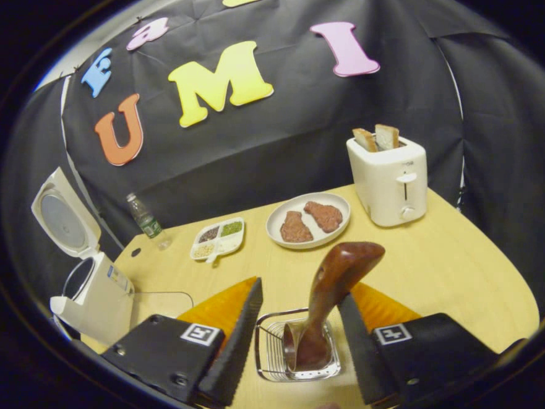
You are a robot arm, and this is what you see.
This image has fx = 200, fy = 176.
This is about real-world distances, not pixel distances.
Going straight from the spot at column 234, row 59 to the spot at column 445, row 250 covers 86.2 centimeters.
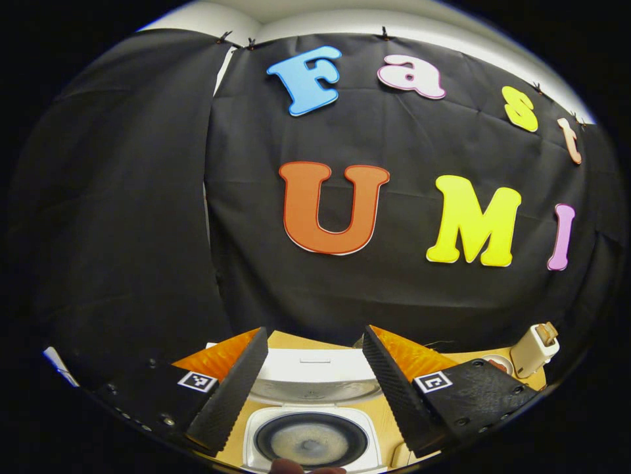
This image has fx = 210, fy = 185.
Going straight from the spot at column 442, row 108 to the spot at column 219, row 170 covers 75.0 centimeters.
